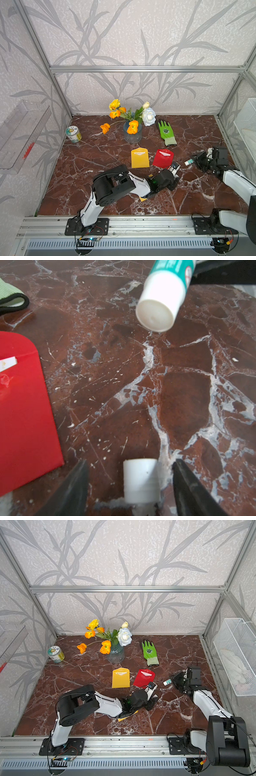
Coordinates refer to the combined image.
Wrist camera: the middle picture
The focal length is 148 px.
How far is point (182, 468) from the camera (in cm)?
8.3
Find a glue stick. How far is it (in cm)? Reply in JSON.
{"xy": [167, 286], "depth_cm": 7.1}
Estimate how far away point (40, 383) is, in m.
0.137
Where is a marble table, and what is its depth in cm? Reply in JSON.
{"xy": [194, 400], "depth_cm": 15.3}
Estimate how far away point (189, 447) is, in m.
0.128
